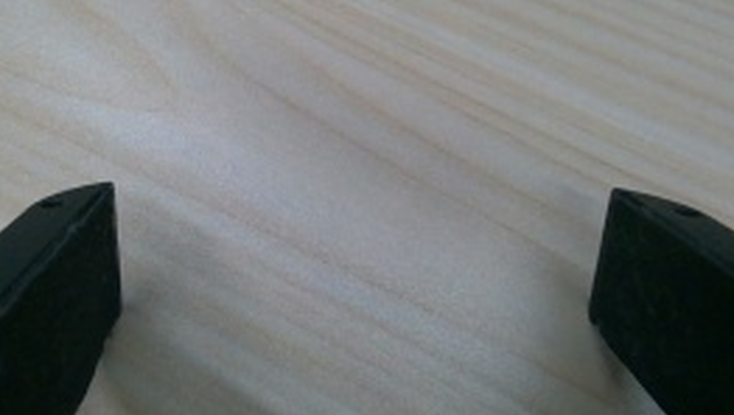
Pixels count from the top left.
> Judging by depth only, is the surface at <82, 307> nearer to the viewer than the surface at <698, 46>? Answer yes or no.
yes
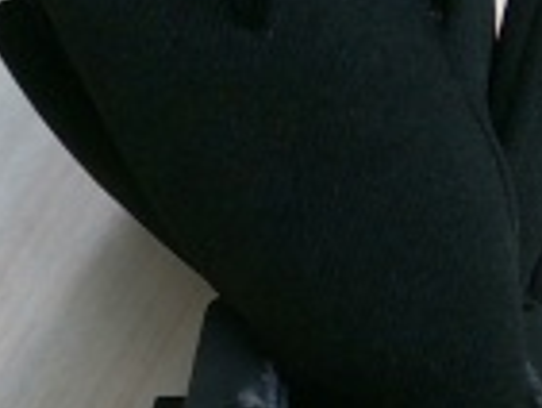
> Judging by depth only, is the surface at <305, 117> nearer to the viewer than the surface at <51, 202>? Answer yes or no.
yes
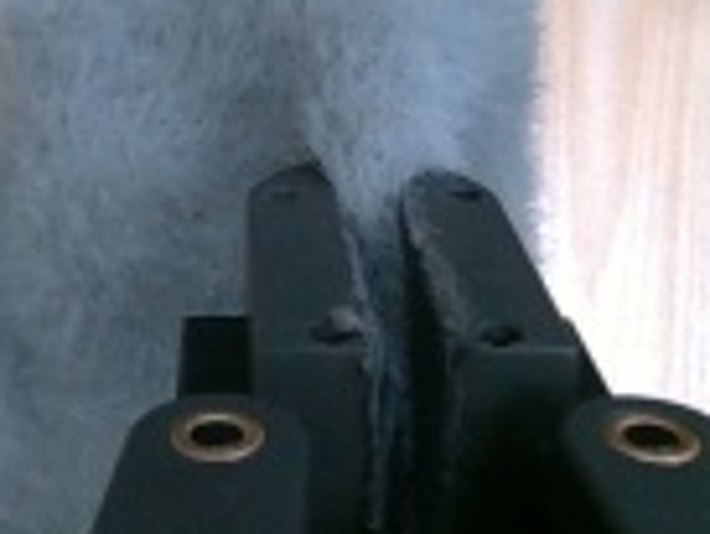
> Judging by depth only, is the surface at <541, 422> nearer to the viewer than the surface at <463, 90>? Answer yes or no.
yes
